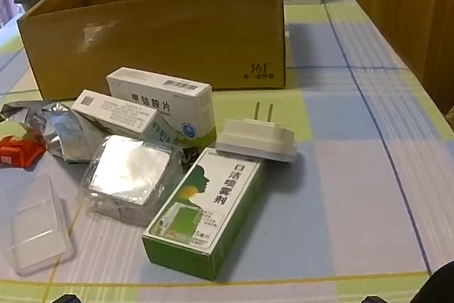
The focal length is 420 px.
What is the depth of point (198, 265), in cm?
29.8
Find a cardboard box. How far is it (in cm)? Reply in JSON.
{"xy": [204, 17], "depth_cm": 44.5}
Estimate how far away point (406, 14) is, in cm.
91.0
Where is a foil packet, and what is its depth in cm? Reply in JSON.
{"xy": [71, 138], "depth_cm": 37.6}
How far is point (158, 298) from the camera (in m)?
0.297
